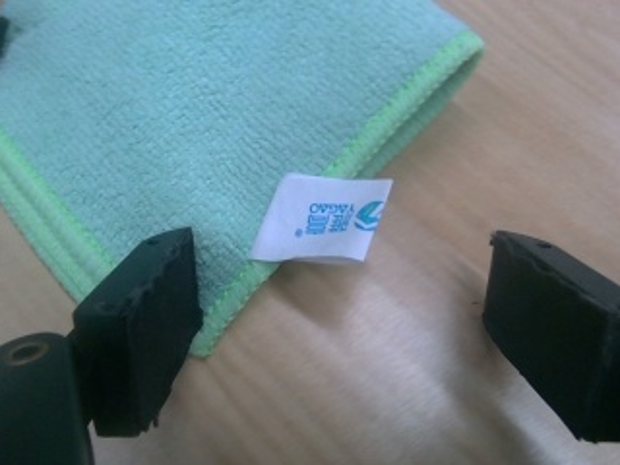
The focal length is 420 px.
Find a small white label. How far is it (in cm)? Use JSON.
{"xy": [324, 212], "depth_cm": 8.8}
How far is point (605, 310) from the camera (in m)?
0.06
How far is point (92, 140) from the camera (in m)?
0.11
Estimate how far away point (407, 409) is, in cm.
9.5
